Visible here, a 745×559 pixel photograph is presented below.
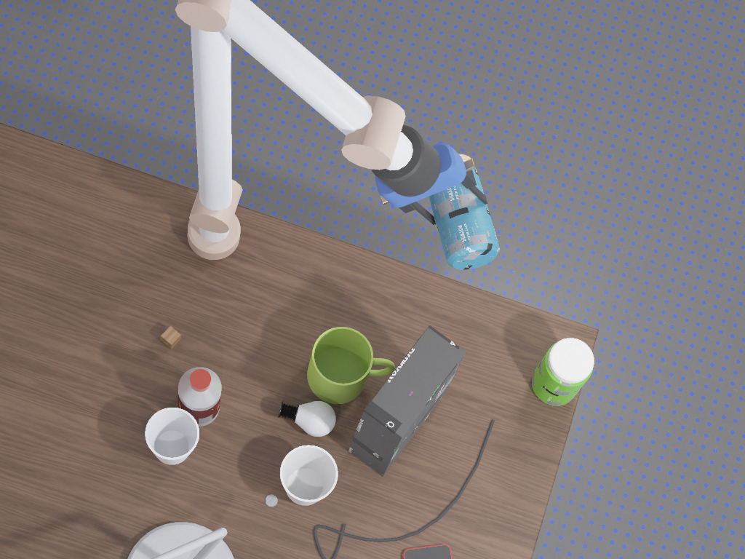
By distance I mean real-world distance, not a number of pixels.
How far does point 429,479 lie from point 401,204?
531 mm

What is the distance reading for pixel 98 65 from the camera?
3513 millimetres

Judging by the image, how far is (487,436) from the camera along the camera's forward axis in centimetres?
262.9

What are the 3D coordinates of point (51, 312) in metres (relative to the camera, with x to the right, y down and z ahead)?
(-0.479, 0.049, 2.626)

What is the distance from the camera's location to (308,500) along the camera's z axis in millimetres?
2491

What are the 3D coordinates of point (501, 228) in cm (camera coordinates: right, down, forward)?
(25.6, -10.0, 348.7)

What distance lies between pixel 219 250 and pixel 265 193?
0.816 m

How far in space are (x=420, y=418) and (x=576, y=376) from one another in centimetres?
24.2

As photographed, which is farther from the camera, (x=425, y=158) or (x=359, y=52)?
(x=359, y=52)

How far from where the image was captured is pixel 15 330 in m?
2.610

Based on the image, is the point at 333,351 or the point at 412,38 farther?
the point at 412,38

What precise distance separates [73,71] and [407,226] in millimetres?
733

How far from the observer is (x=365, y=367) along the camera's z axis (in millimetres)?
2625

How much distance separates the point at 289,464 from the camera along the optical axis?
2.539 meters

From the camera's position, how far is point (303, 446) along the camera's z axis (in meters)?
2.517

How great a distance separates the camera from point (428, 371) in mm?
2422

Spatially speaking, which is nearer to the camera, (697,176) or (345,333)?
(345,333)
